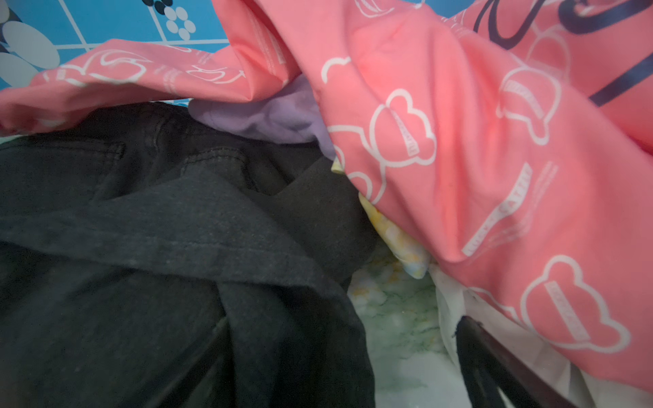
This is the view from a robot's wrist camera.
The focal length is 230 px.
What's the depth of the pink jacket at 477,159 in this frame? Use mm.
The pink jacket at 477,159 sits about 87 millimeters away.
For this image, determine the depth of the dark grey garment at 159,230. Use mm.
Somewhere near 98 millimeters.
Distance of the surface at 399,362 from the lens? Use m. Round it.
I'd say 0.15 meters.
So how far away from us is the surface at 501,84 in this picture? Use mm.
The camera is 94 millimeters from the surface at 501,84.
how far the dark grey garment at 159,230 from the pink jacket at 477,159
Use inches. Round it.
Just about 5 inches.
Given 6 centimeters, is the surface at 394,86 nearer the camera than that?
No
